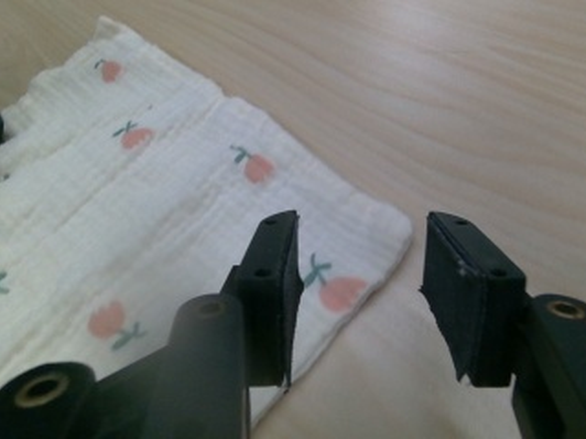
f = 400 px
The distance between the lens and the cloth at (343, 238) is 0.167 m.
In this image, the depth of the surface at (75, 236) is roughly 0.206 m.
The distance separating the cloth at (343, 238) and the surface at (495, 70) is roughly 0.119 m.
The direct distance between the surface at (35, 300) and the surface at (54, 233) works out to 0.036 m.
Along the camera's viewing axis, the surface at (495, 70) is 0.191 m out.
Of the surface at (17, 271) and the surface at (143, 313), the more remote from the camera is the surface at (17, 271).
